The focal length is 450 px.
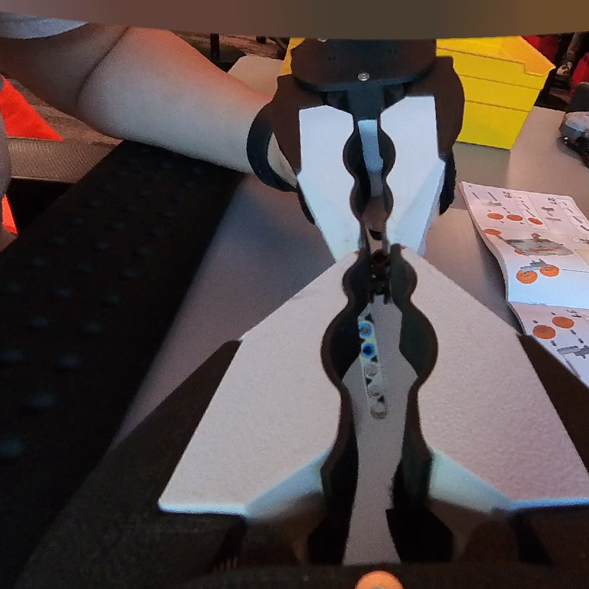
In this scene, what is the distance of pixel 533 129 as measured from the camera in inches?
22.65

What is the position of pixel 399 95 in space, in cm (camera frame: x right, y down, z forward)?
(5.1, -9.3, 20.2)

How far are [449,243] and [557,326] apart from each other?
0.369ft

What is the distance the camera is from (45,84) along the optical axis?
1.256ft

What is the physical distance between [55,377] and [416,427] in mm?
190

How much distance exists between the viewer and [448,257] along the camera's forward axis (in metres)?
0.334

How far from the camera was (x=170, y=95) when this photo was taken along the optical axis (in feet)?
1.166

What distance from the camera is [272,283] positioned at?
0.993 ft

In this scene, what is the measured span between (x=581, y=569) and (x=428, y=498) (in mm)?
24

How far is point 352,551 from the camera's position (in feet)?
0.590

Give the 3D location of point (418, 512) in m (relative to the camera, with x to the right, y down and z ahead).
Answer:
(0.056, 0.096, 0.189)

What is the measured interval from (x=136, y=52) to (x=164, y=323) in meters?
0.225

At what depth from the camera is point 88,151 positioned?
59.0 cm

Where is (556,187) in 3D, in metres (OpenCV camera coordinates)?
(0.291, -0.119, 0.441)

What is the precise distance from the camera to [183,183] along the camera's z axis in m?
0.354

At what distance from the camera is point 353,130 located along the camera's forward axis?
0.194m

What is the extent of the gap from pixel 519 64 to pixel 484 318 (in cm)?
47.2
